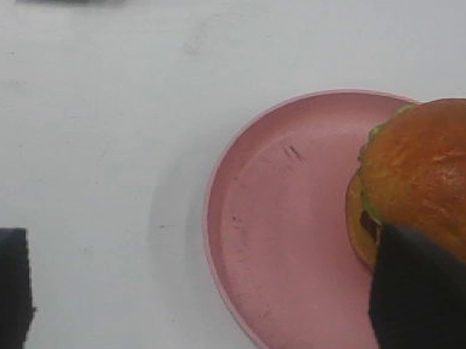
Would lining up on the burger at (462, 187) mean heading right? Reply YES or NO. YES
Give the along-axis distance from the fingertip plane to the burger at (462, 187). 136mm along the approach axis.
